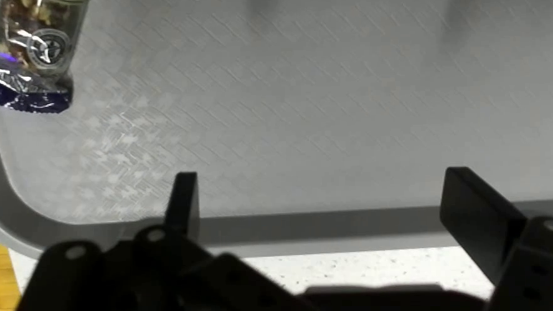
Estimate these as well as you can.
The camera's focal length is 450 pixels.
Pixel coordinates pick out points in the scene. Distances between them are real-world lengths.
### Judging from the image, how far is pixel (277, 256) from pixel (160, 134)? Answer in a sentence.
From pixel (277, 256) to pixel (160, 134) it is 103 millimeters.

### Is distance camera to pixel (162, 190) smaller than 500 millimeters? Return a boolean.
True

### I'd like the distance from the camera to pixel (364, 141). Answer in a sentence.
Measured from the camera, pixel (364, 141) is 263 millimeters away.

### camera to pixel (160, 134) distance pls
Answer in a sentence.
Measured from the camera, pixel (160, 134) is 247 millimeters away.

### camera to pixel (510, 8) distance pls
Answer in a sentence.
From where the picture was taken, pixel (510, 8) is about 233 millimeters away.

### What's the 3D distance pixel (364, 141) to pixel (552, 85)? Answer in a sentence.
The estimated distance from pixel (552, 85) to pixel (364, 141) is 102 millimeters.

### What distance separates pixel (510, 8) from pixel (233, 173)? Answer in a sentence.
Between pixel (510, 8) and pixel (233, 173), the distance is 166 millimeters.

### Please tell me the depth of pixel (277, 256) as seen from the camera. Answer in a sentence.
Along the camera's viewing axis, pixel (277, 256) is 280 millimeters out.

